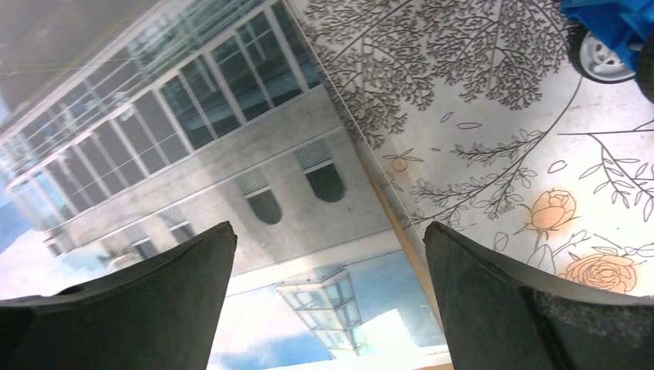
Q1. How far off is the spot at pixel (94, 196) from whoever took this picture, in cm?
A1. 20.3

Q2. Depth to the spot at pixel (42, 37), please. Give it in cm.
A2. 17.2

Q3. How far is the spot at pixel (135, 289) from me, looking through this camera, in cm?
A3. 7.6

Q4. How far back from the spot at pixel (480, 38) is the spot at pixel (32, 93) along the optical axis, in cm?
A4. 6.4

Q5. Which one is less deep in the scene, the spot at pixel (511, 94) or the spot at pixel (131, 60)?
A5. spot at pixel (511, 94)

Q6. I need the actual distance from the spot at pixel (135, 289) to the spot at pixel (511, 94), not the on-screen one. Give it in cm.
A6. 13.8

